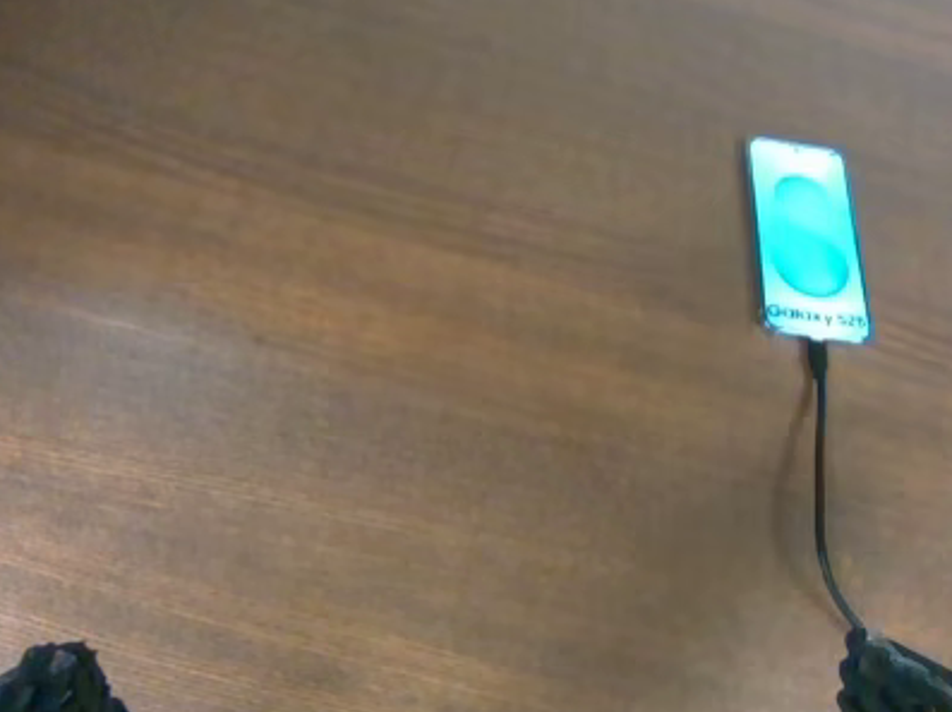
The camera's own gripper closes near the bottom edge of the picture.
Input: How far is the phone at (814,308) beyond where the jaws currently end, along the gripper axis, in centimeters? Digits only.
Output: 38.4
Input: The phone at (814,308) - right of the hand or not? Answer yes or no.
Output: Yes
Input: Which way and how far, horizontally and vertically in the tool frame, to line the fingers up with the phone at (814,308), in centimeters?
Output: right: 20.2, down: 8.1
